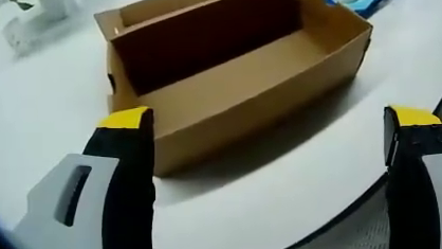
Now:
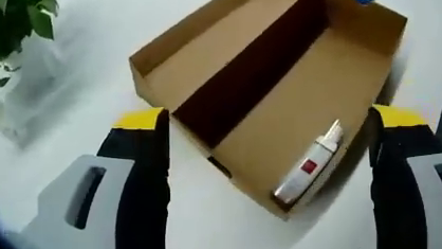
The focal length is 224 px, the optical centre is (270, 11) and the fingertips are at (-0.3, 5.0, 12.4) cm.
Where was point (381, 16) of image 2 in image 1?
[346, 19]
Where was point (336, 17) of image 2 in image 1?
[307, 17]
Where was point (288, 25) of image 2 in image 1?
[245, 7]
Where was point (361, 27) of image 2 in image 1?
[328, 31]
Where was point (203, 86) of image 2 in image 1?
[143, 28]
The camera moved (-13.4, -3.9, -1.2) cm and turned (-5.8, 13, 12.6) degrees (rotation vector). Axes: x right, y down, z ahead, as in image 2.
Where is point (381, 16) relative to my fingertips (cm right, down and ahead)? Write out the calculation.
Same point in image 1: (346, 19)
Lens distortion: too large to triangulate
Depth by eye ≈ 30.5 cm
Right of the camera ≈ 16.5 cm
Down from the camera ≈ 0.7 cm
From the fingertips = (right, down, depth) − fingertips = (16.5, 0.7, 30.5) − (-0.3, 5.0, 12.4) = (16.8, -4.3, 18.1) cm
Between the fingers? no
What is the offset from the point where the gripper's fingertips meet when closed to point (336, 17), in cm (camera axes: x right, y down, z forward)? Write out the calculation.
Same point in image 1: (307, 17)
Lens distortion: small
Without the rotation = (307, 17) rotated by (5.8, -13, -12.6) degrees = (254, -8)
Shift in x = 254 − 336 = -82 px
Pixels from centre = 254 − 270 = -16 px
Depth = (focal length × move right − pixels from centre × move ahead) ÷ shift = (224 × (-13.4) − (-16) × (-1.2)) ÷ (-82) = (-3001.6 − 19.2) ÷ (-82) = -3020.8 ÷ (-82) = 36.8 cm
Right of the camera ≈ 11.2 cm
Down from the camera ≈ 0.9 cm
From the fingertips = (right, down, depth) − fingertips = (11.2, 0.9, 36.8) − (-0.3, 5.0, 12.4) = (11.5, -4.1, 24.4) cm
Between the fingers? no
